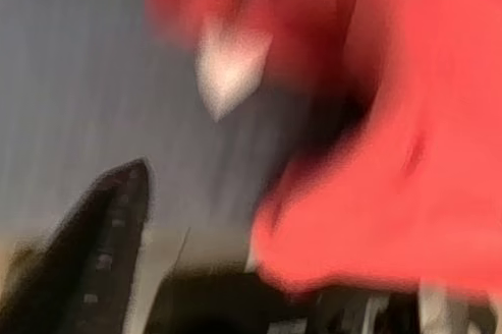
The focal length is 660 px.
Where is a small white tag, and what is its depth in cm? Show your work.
Position in the image: (231, 48)
Edges: (196, 66), (260, 81)
Size in the image = √((260 - 196)² + (81 - 66)²) = 66 px
Real size ≈ 1.9 cm
Distance = focal length · real size / size in the image = 660 · 1.9 / 66 = 19.0 cm
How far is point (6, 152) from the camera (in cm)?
17.4
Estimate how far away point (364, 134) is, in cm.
20.9
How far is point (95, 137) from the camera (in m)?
0.178
